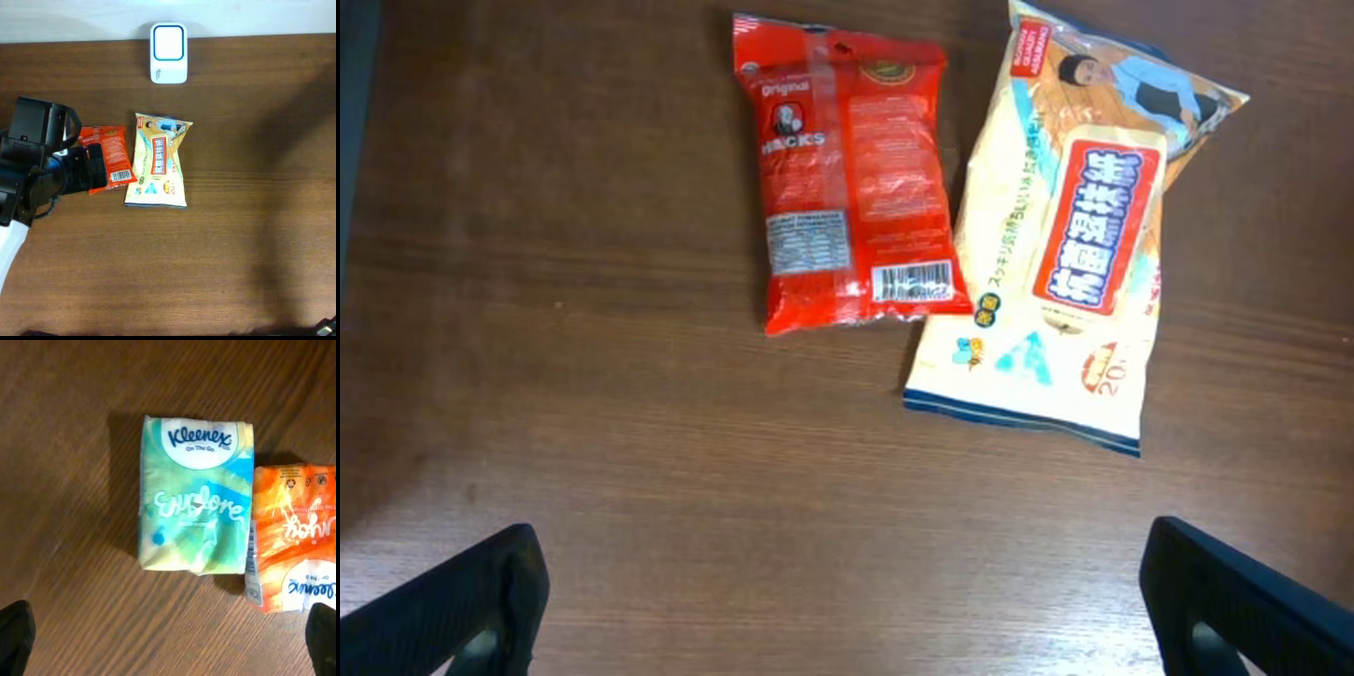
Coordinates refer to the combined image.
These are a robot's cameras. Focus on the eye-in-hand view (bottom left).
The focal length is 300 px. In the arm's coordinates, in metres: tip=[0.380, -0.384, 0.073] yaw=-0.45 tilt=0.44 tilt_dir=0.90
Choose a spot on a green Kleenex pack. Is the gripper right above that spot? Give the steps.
Green Kleenex pack: at (195, 494)
Where the gripper would land: (155, 568)
Gap right in the image ≈ 0.017 m
Gap up in the image ≈ 0.041 m
Image right, in the arm's axes = (cos(yaw), sin(yaw)) = (cos(-0.45), sin(-0.45)) = (0.900, -0.435)
Image up, in the arm's axes = (-sin(yaw), cos(yaw)) = (0.435, 0.900)
Move = gap right * image right + gap up * image up = 0.017 * (0.900, -0.435) + 0.041 * (0.435, 0.900) = (0.033, 0.030) m
Goal = tip + move = (0.380, -0.384) + (0.033, 0.030) = (0.413, -0.354) m
Length of the move = sqrt(0.033^2 + 0.030^2) = 0.045 m
Lined up (within 0.02 m)? 0.045 >= 0.02, so no
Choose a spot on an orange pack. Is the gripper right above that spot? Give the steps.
Orange pack: at (303, 536)
Where the gripper would land: (155, 568)
Gap right in the image ≈ 0.071 m
Gap up in the image ≈ 0.021 m
Image right, in the arm's axes = (cos(yaw), sin(yaw)) = (cos(-0.45), sin(-0.45)) = (0.900, -0.435)
Image up, in the arm's axes = (-sin(yaw), cos(yaw)) = (0.435, 0.900)
Move = gap right * image right + gap up * image up = 0.071 * (0.900, -0.435) + 0.021 * (0.435, 0.900) = (0.073, -0.012) m
Goal = tip + move = (0.380, -0.384) + (0.073, -0.012) = (0.453, -0.396) m
Length of the move = sqrt(0.073^2 + (-0.012)^2) = 0.074 m
Lined up (within 0.02 m)? 0.074 >= 0.02, so no
